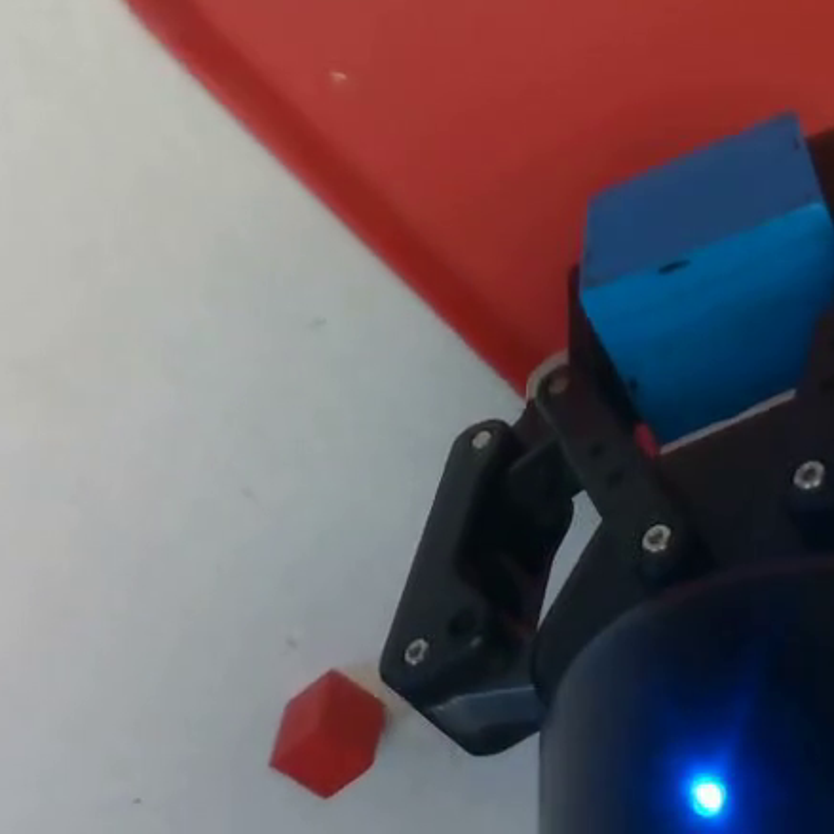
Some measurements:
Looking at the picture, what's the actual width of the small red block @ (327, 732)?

I'd put it at 4.0 cm.

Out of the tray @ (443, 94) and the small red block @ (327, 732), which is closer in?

Looks like the tray.

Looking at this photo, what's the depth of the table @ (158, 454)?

The depth is 39.8 cm.

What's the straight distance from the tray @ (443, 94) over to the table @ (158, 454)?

Just about 16.4 cm.

